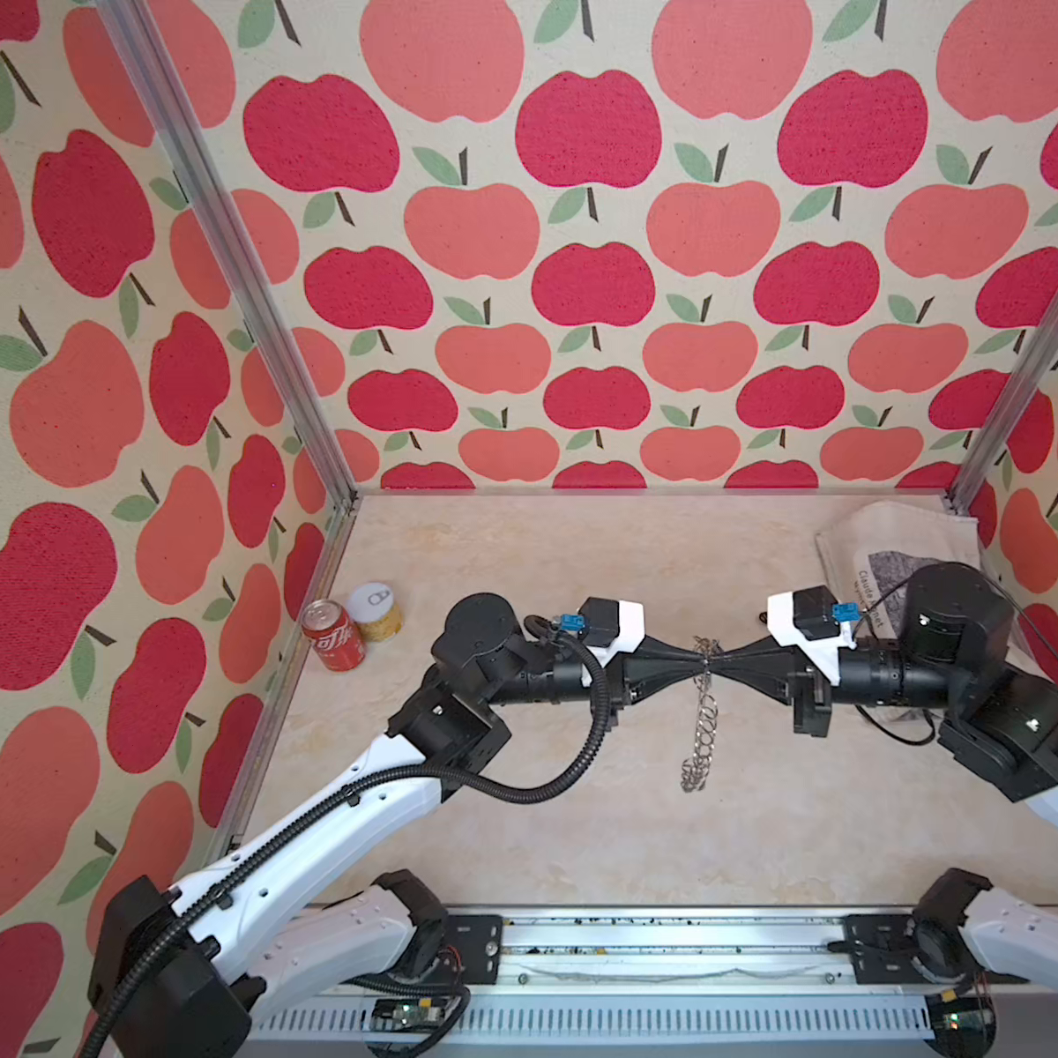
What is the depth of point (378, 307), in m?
1.008
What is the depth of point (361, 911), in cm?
60.7
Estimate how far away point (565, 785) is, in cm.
40.7
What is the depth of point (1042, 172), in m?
0.855
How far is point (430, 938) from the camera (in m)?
0.661
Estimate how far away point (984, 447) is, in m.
1.158
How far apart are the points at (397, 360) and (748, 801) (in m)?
0.874
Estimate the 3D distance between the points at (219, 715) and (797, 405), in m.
1.029
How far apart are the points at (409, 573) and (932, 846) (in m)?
0.895
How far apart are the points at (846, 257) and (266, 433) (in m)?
0.936
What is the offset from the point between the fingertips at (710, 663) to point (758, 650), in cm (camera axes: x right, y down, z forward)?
3.7, -1.6, -2.7
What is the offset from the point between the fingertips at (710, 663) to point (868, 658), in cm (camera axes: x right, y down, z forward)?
12.0, -1.4, -5.4
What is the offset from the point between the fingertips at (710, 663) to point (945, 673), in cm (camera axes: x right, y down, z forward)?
17.5, -0.4, -7.0
